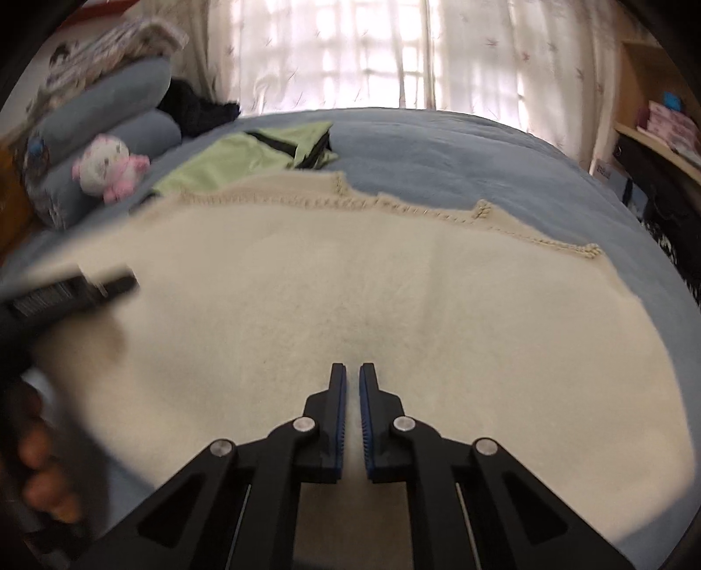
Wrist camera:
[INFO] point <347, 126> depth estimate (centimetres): 58.8
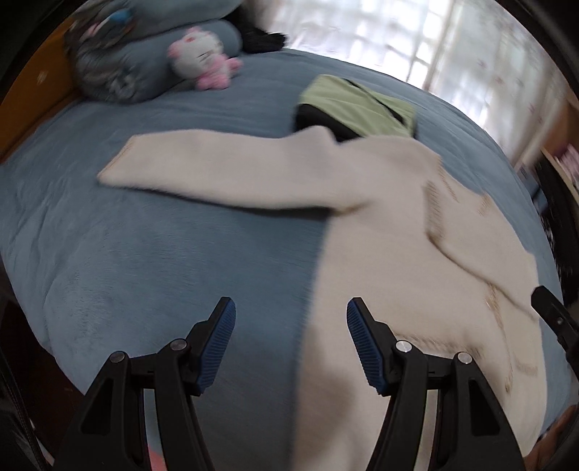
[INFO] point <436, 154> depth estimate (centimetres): 38.2
